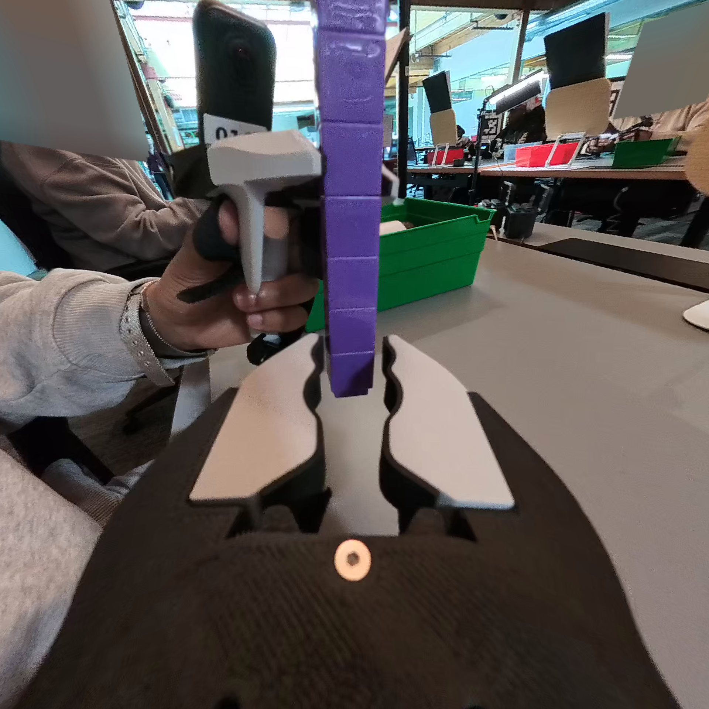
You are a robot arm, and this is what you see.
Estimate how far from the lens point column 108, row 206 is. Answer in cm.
74.7 cm
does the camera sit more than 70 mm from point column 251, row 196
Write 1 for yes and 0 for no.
1
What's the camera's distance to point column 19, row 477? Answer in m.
0.209 m
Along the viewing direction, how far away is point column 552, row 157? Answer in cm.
183.6 cm
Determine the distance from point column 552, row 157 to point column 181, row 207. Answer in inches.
84.1 in
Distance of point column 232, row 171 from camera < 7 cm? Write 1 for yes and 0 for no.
0
